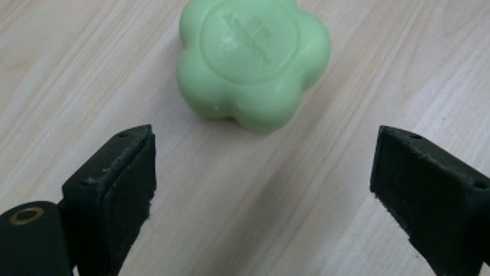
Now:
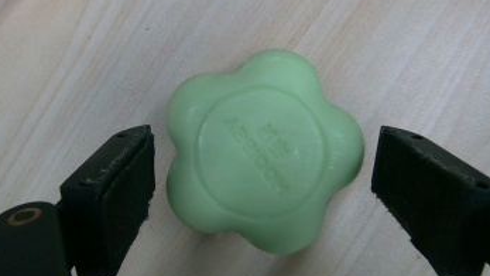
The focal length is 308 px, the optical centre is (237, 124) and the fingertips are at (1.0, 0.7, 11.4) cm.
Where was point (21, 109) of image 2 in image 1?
[64, 45]
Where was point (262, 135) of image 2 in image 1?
[250, 25]
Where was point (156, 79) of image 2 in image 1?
[172, 22]
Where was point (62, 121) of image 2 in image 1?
[96, 53]
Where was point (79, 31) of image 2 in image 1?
out of view
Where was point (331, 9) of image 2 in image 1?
out of view
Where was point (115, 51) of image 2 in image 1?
[141, 3]
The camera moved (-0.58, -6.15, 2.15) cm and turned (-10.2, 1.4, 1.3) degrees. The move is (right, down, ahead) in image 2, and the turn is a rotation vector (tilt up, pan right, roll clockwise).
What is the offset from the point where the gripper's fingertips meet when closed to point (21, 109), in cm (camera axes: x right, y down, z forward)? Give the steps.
Match in image 1: (64, 45)
Lens distortion: small
Without the rotation = (64, 45) rotated by (10.2, -1.4, -1.3) degrees = (40, -14)
Disparity in y = -14 - 109 = -123 px
Pixels from centre = -14 - 124 = -138 px
Depth = (focal length * move down - pixels from centre * move ahead) / disparity = (308 * (-6.15) - (-138) * 2.15) / (-123) = (-1894.2 - (-296.7)) / (-123) = -1597.5 / (-123) = 13.0 cm
Right of the camera = (x - centre x) * depth / focal length = (21 - 237) * 13.0 / 308 = -9.1 cm
Down from the camera = (y - centre y) * depth / focal length = (109 - 124) * 13.0 / 308 = -0.6 cm
Offset = (right, down, depth) - fingertips = (-9.1, -0.6, 13.0) - (1.0, 0.7, 11.4) = (-10.1, -1.3, 1.6) cm
Would the fingertips close on that exact spot? no
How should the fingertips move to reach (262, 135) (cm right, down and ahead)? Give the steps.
Match in image 1: (250, 25)
Lens distortion: small
Without the rotation = (250, 25) rotated by (10.2, -1.4, -1.3) degrees = (240, -40)
Disparity in y = -40 - 135 = -175 px
Pixels from centre = -40 - 124 = -164 px
Depth = (focal length * move down - pixels from centre * move ahead) / disparity = (308 * (-6.15) - (-164) * 2.15) / (-175) = (-1894.2 - (-352.6)) / (-175) = -1541.6 / (-175) = 8.8 cm
Right of the camera = (x - centre x) * depth / focal length = (262 - 237) * 8.8 / 308 = 0.7 cm
Down from the camera = (y - centre y) * depth / focal length = (135 - 124) * 8.8 / 308 = 0.3 cm
Offset = (right, down, depth) - fingertips = (0.7, 0.3, 8.8) - (1.0, 0.7, 11.4) = (-0.3, -0.4, -2.6) cm
Would the fingertips close on that exact spot? maybe
